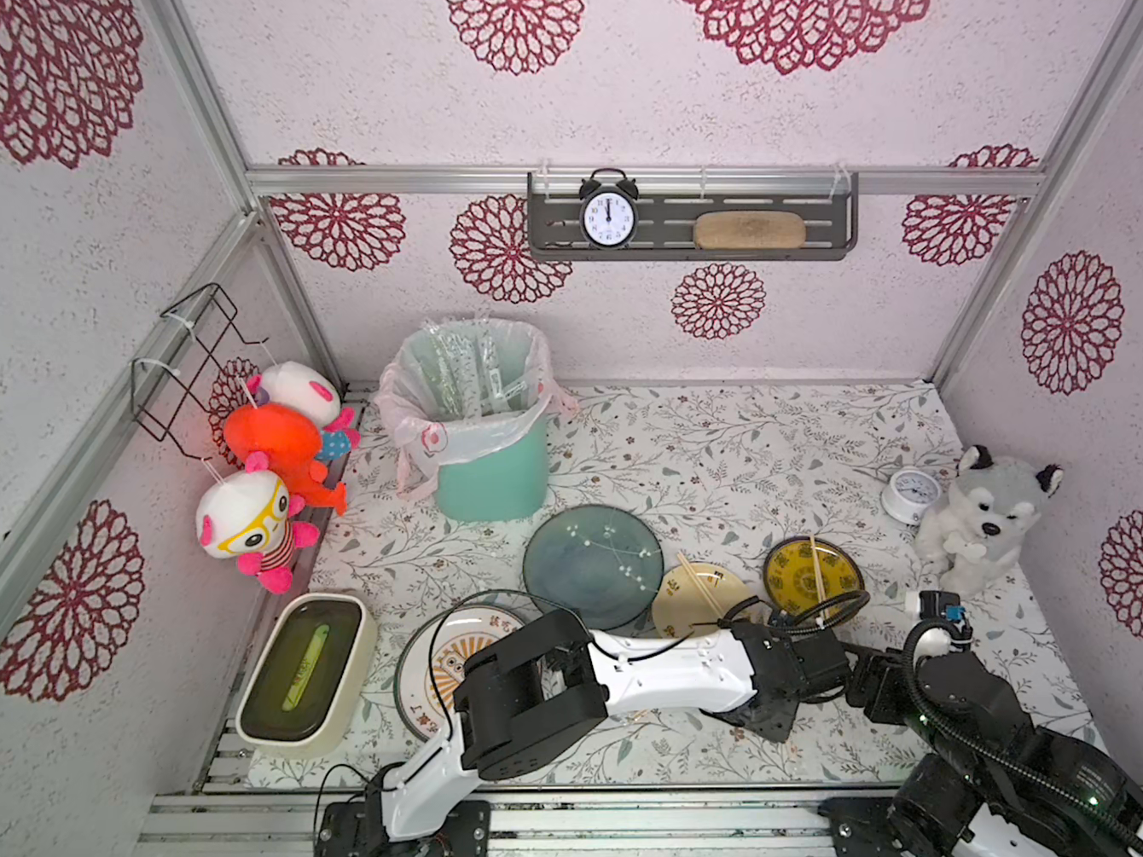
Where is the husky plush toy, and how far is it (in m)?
(974, 535), 0.861 m
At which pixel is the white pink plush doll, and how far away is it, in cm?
(299, 385), 95.4 cm
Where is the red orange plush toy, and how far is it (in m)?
(269, 432), 0.913 m
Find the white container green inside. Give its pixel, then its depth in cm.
(308, 636), 86.6 cm
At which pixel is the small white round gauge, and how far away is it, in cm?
(910, 490), 103.1 cm
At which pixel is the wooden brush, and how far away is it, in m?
(711, 230), 0.926 m
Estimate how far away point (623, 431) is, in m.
1.173
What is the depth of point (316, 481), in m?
1.013
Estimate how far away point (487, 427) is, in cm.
83.0
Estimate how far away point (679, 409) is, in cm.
120.8
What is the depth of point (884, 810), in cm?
76.8
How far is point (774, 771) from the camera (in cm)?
80.6
